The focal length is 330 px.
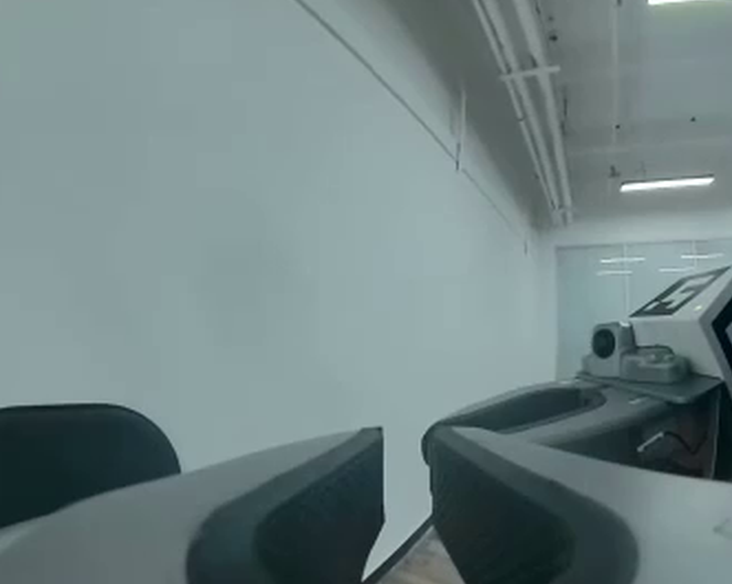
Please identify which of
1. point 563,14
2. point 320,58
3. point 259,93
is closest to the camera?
point 259,93

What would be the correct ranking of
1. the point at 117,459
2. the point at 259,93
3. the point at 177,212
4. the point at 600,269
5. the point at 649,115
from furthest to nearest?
the point at 600,269
the point at 649,115
the point at 259,93
the point at 177,212
the point at 117,459

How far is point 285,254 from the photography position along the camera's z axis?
2.991 feet

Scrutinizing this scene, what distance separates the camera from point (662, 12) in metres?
1.50

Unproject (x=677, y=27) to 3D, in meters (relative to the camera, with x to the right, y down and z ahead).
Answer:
(2.556, -2.201, 1.565)

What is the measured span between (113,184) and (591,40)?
11.574ft

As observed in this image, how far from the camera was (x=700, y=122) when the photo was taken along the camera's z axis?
8.454 feet

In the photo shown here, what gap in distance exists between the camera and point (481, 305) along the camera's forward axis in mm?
2208

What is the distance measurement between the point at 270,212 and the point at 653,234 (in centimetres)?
520.4

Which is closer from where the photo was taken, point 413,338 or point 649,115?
point 413,338

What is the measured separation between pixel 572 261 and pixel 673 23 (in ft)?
11.19

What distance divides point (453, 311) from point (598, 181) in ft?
13.78

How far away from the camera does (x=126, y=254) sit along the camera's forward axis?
59.5 centimetres

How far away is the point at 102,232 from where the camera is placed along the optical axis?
0.56m

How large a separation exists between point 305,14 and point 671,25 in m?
3.07

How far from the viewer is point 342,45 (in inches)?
42.18

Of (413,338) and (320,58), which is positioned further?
(413,338)

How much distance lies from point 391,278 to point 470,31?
223.4cm

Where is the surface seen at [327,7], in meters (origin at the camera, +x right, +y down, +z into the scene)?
(-0.166, -1.022, 0.971)

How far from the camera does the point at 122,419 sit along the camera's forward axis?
56.1 centimetres

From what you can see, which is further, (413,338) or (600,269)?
(600,269)

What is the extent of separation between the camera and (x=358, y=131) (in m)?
1.15

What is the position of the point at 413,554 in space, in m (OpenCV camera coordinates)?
(0.188, 1.214, 1.320)
